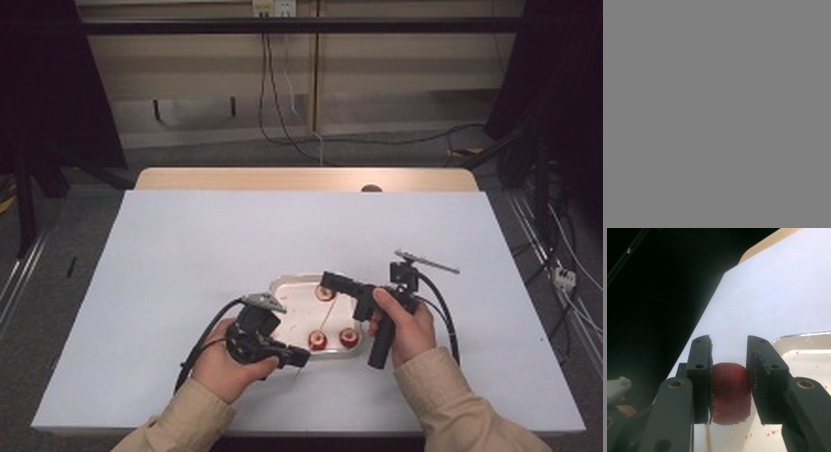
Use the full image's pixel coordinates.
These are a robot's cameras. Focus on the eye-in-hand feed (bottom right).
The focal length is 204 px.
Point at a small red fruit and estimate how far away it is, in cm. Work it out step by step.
Position in the image: (730, 392)
Edges: (730, 362), (732, 424)
Size in pixels = √((732 - 730)² + (424 - 362)²) = 62 px
Real size ≈ 3.0 cm
Depth = focal length · real size / size in pixels = 204 · 3.0 / 62 = 9.9 cm
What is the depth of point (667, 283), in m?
1.12
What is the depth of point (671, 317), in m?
1.11
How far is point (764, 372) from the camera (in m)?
0.08
